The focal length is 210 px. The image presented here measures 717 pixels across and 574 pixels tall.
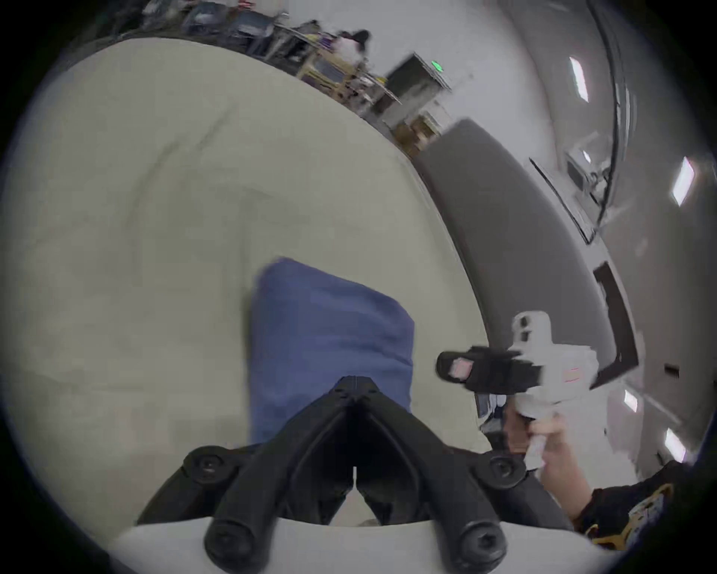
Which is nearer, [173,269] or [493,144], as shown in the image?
[173,269]

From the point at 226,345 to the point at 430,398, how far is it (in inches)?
13.40

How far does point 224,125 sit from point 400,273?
0.461 metres

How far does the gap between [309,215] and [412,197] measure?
57.6 centimetres

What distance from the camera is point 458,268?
788mm

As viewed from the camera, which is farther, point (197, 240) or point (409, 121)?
point (409, 121)

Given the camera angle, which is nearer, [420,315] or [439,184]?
[420,315]

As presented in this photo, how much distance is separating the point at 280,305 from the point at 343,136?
2.135ft

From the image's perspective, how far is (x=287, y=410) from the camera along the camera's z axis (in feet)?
0.565

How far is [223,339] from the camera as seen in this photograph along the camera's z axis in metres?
0.168

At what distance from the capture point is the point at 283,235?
27.0 cm

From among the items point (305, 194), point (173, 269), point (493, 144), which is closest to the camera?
point (173, 269)

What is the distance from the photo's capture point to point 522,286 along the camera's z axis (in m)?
0.671

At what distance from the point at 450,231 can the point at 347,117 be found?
73.0 centimetres

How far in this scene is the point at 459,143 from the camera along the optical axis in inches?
38.43

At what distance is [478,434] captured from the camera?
41.2cm

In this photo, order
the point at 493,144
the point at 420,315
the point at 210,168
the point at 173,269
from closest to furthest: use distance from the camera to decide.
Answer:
the point at 173,269, the point at 210,168, the point at 420,315, the point at 493,144

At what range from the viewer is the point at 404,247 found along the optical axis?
1.663 ft

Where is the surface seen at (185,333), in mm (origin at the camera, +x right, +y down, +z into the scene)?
(-153, 40, 144)

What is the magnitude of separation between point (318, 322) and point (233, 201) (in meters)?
0.192

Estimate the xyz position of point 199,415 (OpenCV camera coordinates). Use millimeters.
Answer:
(-133, 107, 123)

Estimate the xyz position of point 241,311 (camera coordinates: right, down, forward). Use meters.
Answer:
(-0.117, 0.023, 0.192)

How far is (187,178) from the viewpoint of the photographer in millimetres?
190
